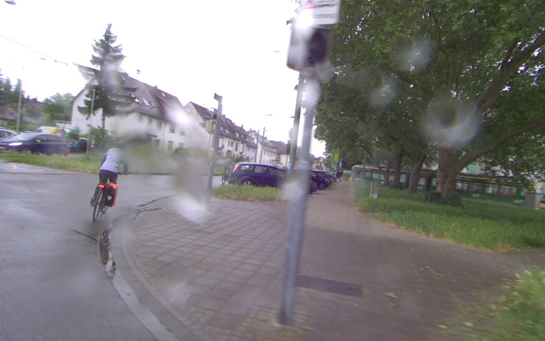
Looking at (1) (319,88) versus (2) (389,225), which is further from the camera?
(2) (389,225)

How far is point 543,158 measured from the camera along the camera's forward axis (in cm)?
2768

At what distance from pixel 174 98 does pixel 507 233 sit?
66046 millimetres

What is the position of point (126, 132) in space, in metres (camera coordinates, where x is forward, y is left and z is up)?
(49.05, 20.52, 5.13)

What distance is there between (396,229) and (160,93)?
195 feet

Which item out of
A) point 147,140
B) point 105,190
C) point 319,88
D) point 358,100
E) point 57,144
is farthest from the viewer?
point 147,140

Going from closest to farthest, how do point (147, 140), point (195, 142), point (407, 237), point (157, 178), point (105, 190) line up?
point (105, 190) < point (407, 237) < point (157, 178) < point (147, 140) < point (195, 142)

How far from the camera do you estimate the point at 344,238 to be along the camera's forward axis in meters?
8.18

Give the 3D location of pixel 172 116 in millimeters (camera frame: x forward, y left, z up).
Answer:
(60763, 17332, 9071)

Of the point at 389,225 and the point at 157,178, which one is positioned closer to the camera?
the point at 389,225

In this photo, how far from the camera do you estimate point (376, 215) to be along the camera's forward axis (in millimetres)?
11964

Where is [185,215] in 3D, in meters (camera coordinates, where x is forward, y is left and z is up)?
(9.22, 2.29, -1.14)

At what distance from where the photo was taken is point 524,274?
5.63 metres

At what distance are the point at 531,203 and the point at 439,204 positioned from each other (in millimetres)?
24290

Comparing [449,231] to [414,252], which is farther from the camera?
[449,231]

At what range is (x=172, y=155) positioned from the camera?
57105mm

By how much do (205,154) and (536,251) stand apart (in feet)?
232

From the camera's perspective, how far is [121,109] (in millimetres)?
49351

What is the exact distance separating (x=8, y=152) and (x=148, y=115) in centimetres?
3459

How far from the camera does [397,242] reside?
839cm

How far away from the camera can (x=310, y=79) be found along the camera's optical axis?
3379 mm

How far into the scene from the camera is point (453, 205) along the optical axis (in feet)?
55.5

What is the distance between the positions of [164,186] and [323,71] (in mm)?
13939
